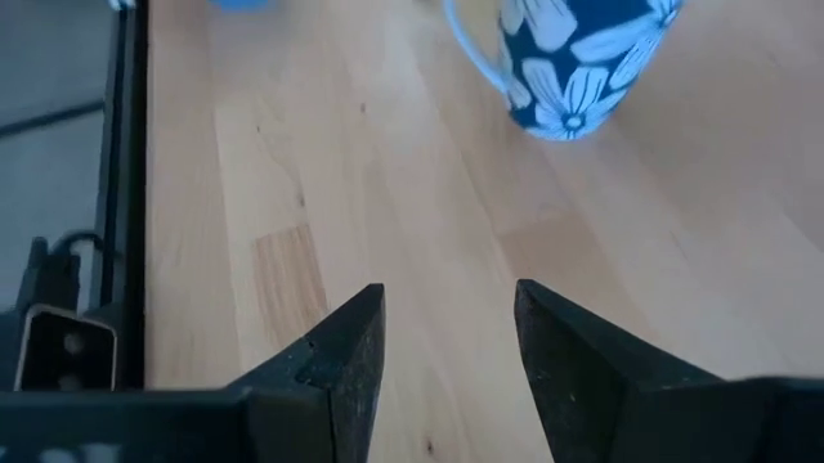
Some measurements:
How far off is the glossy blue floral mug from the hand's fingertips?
13.3 centimeters.
